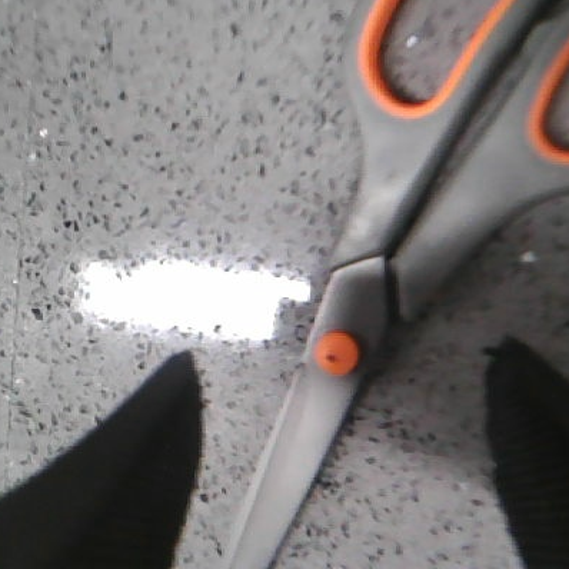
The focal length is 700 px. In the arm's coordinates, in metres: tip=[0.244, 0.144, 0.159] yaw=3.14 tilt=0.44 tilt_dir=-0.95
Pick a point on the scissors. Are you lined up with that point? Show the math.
Scissors: pixel (413, 229)
Going straight down, the gripper lands at: (408, 342)
Error right in the picture ~ 0.004 m
Error up in the picture ~ 0.027 m
Picture right, in the arm's axes = (cos(yaw), sin(yaw)) = (cos(3.14), sin(3.14)) = (-1.000, 0.002)
Picture up, in the arm's axes = (-sin(yaw), cos(yaw)) = (-0.002, -1.000)
Move = error right * picture right + error up * picture up = 0.004 * (-1.000, 0.002) + 0.027 * (-0.002, -1.000) = (-0.004, -0.027) m
New position = tip + move = (0.244, 0.144) + (-0.004, -0.027) = (0.240, 0.117) m
Distance to move = sqrt((-0.004)**2 + (-0.027)**2) = 0.027 m
Lined up (within 0.02 m)? 0.027 >= 0.02, so no
